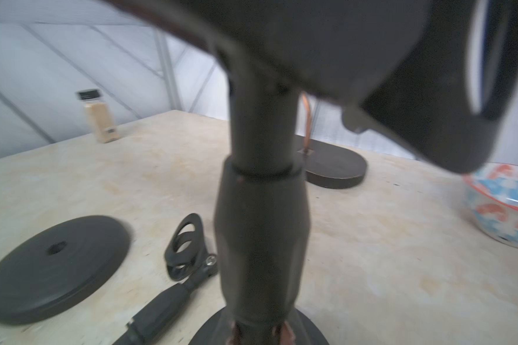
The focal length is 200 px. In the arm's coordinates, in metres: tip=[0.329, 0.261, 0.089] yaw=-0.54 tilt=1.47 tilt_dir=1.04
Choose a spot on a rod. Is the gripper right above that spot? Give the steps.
Rod: pixel (157, 313)
Going straight down, the gripper lands: below the picture
Gap right in the picture ≈ -0.079 m
Gap up in the picture ≈ 0.020 m
Picture right, in the arm's axes = (cos(yaw), sin(yaw)) = (cos(-0.54), sin(-0.54)) = (0.858, -0.514)
Picture up, in the arm's axes = (-sin(yaw), cos(yaw)) = (0.514, 0.858)
Move = gap right × picture right + gap up × picture up = -0.079 × (0.858, -0.514) + 0.020 × (0.514, 0.858) = (-0.058, 0.058) m
New position = tip + move = (0.329, 0.261) + (-0.058, 0.058) = (0.271, 0.319) m
Distance to move = √((-0.058)² + 0.058²) = 0.082 m
Lined up (within 0.02 m)? 0.082 ≥ 0.02, so no
